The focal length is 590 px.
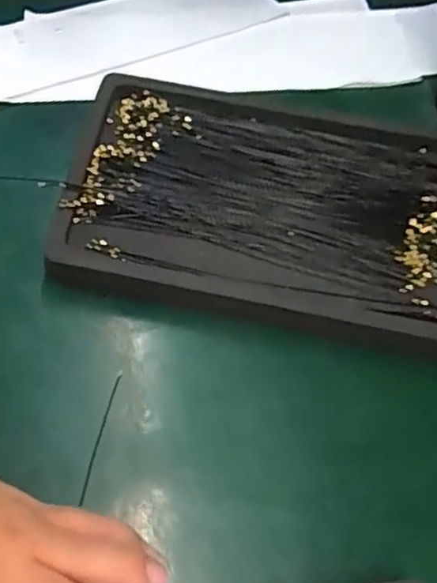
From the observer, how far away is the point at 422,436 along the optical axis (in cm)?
30.9

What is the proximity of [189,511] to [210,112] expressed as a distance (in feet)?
0.828

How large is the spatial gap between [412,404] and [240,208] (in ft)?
0.487

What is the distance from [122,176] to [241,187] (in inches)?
2.83

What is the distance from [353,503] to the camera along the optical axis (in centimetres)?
28.9

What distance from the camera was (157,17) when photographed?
468 mm

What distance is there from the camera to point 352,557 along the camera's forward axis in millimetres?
274

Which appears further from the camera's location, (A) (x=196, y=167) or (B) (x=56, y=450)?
(A) (x=196, y=167)

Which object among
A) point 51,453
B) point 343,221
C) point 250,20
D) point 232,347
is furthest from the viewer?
point 250,20

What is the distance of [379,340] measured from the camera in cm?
32.6

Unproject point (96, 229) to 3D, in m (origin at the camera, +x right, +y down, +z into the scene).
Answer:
(-0.071, -0.035, 0.345)

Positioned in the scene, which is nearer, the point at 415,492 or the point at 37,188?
the point at 415,492

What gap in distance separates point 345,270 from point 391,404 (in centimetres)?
8.2

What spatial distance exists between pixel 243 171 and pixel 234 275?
0.253 ft

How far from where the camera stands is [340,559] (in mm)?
274

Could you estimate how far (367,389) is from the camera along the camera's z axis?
31.6cm

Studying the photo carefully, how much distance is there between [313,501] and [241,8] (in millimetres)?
368

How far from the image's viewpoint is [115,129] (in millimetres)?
386

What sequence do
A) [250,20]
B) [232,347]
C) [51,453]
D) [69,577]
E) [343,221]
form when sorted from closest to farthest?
1. [69,577]
2. [51,453]
3. [232,347]
4. [343,221]
5. [250,20]

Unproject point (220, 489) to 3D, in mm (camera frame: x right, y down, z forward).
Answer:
(1, 99, 288)

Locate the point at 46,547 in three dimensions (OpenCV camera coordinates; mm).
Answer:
(-66, 97, 210)

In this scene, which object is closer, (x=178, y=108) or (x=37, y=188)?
(x=37, y=188)

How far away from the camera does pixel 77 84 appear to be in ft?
1.399
